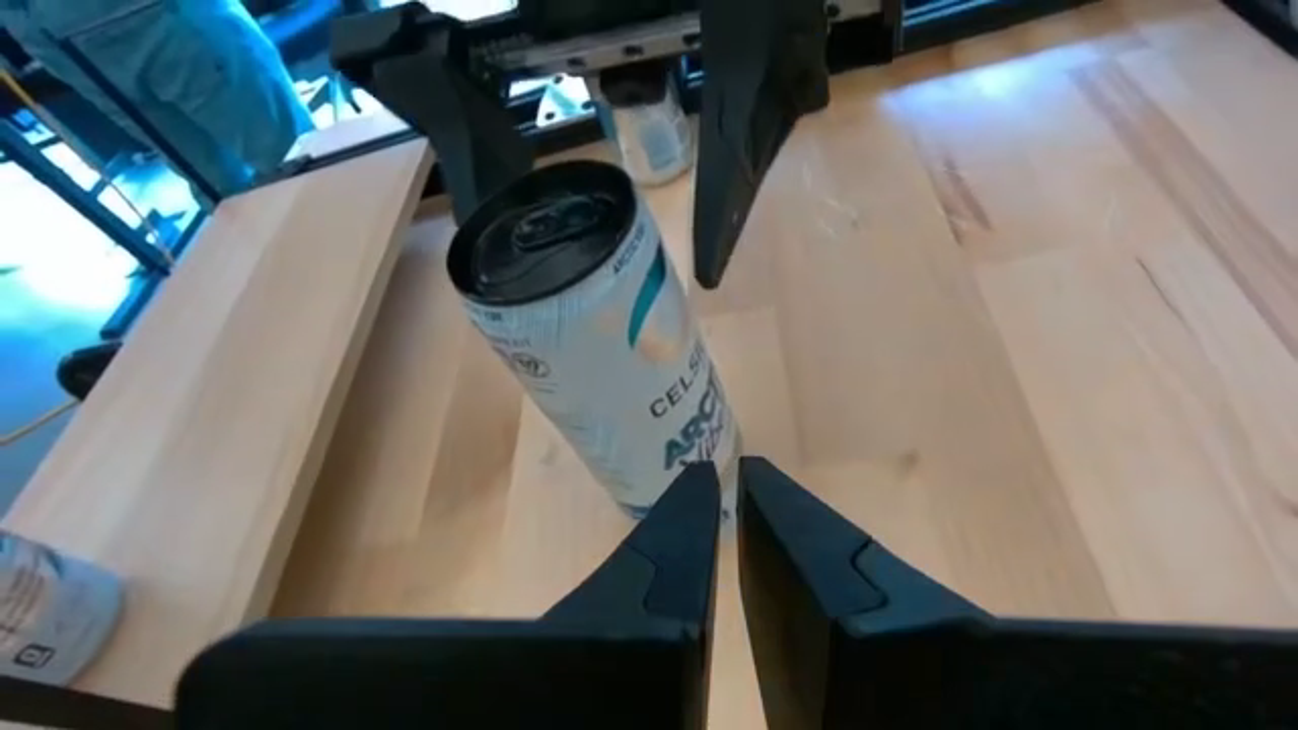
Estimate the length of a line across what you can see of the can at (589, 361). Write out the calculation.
Physical span ~ 5.1 cm
Edge pixels: (529, 390), (692, 313)
Apparent span = sqrt((692 - 529)**2 + (390 - 313)**2) = 180 px
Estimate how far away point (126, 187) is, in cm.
249.2
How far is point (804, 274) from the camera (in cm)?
34.5
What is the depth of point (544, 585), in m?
0.280
